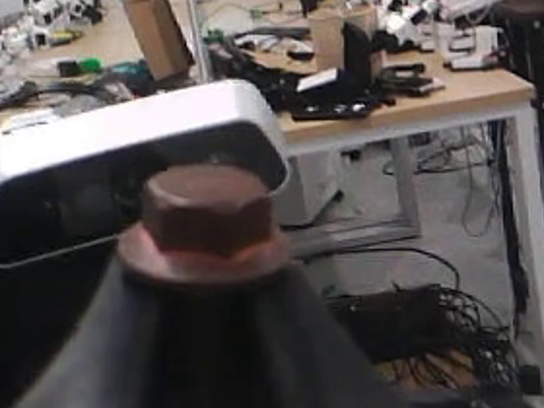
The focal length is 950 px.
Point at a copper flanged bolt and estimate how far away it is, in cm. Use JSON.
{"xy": [208, 230], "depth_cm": 10.4}
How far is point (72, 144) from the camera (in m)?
0.210
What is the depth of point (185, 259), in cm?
10.4
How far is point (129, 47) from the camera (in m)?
2.911
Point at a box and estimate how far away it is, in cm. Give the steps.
Pixel: (152, 20)
Edge pixels: (144, 0), (174, 74)
Size in pixels = √((174 − 144)² + (74 − 0)²) = 80 px
Physical size ≈ 18.9 cm
Distance = focal length × physical size ÷ size in pixels = 950 × 18.9 ÷ 80 = 224.4 cm
